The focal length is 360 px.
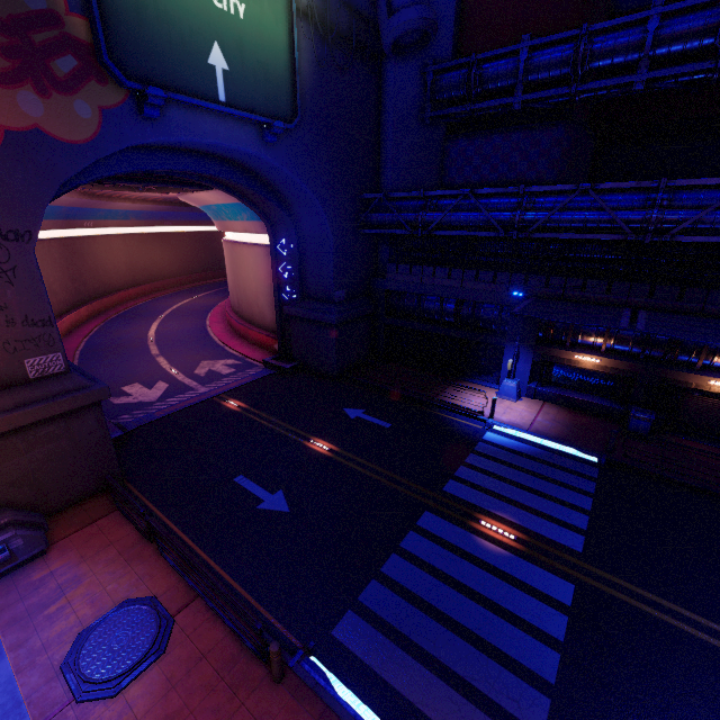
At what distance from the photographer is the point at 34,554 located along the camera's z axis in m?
10.2

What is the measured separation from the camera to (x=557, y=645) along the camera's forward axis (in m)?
8.53

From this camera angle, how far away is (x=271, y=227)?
22.5m

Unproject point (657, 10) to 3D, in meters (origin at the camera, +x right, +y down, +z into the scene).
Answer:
(11.93, -14.01, 14.44)

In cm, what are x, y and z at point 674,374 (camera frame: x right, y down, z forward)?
(1382, 62, 1583)

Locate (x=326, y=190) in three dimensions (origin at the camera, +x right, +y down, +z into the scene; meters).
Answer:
(-1.77, -9.03, 19.20)

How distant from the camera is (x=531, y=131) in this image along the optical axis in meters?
19.3

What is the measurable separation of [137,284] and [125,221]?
7.63 metres

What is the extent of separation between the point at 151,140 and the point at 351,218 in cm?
1124

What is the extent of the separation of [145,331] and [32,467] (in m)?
23.8

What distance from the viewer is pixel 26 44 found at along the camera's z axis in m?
9.48

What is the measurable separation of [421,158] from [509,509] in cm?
2002

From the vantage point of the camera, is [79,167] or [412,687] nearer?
[412,687]

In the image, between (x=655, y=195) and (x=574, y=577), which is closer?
(x=574, y=577)

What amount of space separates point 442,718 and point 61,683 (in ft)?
26.3

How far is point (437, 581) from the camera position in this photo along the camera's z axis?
1004 centimetres

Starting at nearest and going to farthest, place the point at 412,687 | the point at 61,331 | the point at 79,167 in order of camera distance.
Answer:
the point at 412,687 → the point at 79,167 → the point at 61,331

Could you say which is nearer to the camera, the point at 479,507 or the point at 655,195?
the point at 479,507

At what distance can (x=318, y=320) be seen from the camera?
21828 millimetres

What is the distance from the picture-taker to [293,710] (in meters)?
7.22

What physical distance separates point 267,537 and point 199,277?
5446cm

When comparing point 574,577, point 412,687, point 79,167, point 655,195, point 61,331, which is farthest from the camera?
point 61,331

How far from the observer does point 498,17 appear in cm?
1928
